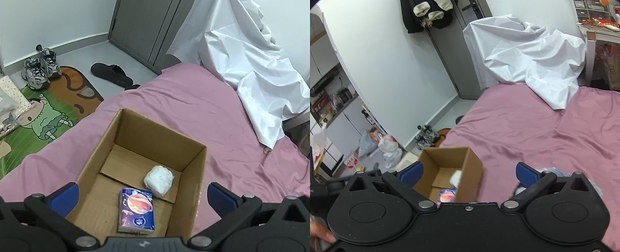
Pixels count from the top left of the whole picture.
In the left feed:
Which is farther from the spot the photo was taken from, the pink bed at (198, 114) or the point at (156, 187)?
the pink bed at (198, 114)
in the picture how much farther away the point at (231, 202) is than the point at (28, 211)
roughly 28 mm
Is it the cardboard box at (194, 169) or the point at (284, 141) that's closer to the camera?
the cardboard box at (194, 169)
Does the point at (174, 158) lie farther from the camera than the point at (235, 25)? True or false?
false
